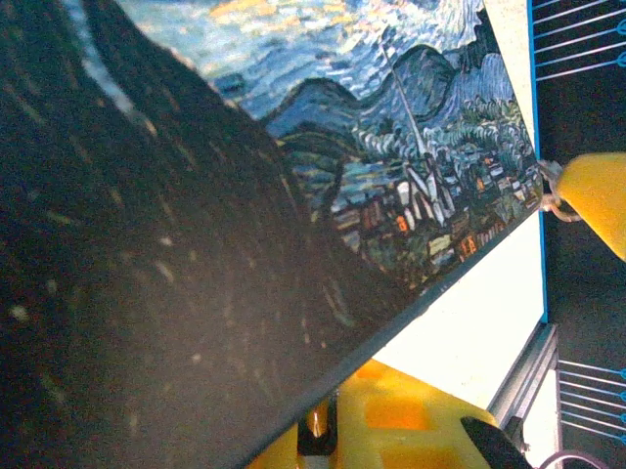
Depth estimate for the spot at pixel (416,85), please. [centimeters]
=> 7.7
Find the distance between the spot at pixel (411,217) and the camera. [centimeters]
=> 7.2
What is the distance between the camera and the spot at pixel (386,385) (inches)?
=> 2.8
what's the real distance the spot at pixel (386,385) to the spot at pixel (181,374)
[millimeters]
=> 43
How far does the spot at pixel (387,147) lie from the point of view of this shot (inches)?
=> 2.7
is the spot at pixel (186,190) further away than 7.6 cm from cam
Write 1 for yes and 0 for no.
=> 0
